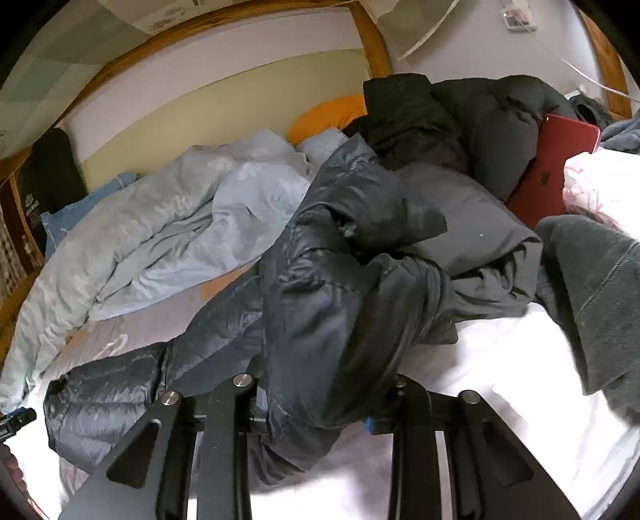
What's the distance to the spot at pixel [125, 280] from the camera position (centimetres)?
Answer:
The camera is 51.2 centimetres from the spot at pixel [125, 280].
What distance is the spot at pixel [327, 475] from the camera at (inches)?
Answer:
Its depth is about 5.5 inches.
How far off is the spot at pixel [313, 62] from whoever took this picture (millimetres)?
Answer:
Approximately 767 millimetres.
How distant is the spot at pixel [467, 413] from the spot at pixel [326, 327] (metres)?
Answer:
About 0.053 metres.
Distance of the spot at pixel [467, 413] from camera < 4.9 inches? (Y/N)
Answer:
Y
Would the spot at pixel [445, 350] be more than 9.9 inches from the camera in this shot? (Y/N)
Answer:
N
